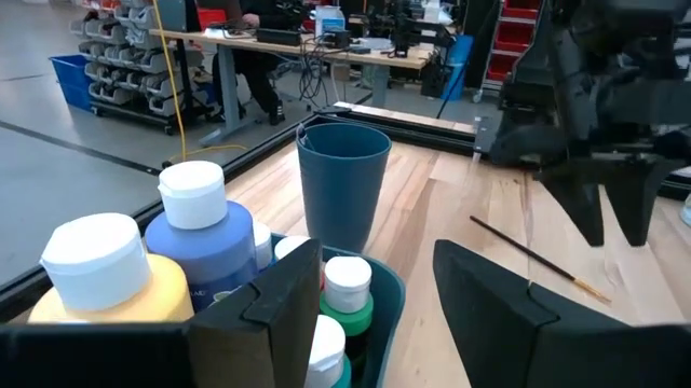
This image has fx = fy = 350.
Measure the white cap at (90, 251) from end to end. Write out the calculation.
Actual size ≈ 3.2 cm
Opposite edges: (80, 218), (109, 306)
Size in the image = √((109 − 80)² + (306 − 218)²) = 93 px
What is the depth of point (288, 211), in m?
0.432
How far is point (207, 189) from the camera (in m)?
0.150
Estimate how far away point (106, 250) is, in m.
0.108
